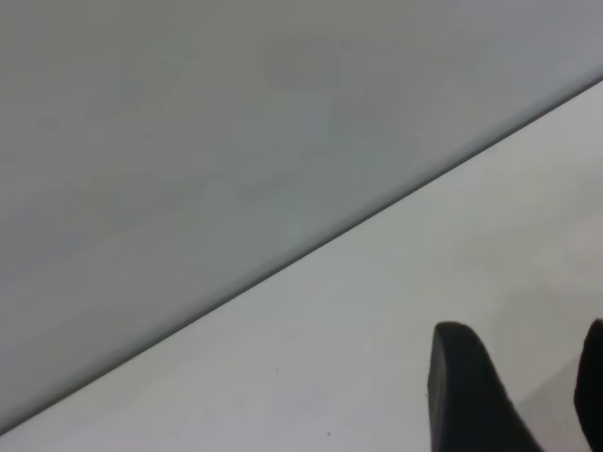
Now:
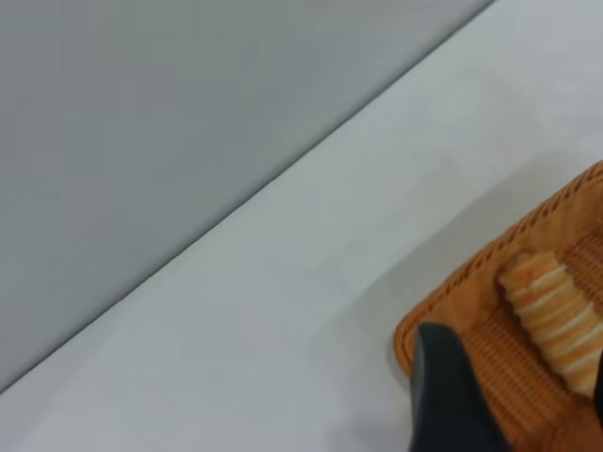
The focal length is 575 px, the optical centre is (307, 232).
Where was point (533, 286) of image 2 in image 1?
out of view
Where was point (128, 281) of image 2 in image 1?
[13, 393]
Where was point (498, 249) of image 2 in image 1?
out of view
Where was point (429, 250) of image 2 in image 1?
[529, 407]
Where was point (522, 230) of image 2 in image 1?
out of view
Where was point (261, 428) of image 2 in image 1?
out of view
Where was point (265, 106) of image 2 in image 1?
[313, 139]
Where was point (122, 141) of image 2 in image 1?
[76, 119]
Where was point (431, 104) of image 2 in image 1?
[516, 195]
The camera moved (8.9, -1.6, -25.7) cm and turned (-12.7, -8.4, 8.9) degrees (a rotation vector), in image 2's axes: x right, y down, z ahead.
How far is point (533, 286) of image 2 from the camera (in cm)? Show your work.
Same point in image 1: out of view, so can't triangulate
Depth by eye ≈ 54.3 cm
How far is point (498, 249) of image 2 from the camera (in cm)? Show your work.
Same point in image 1: out of view, so can't triangulate
Depth by eye ≈ 54.6 cm
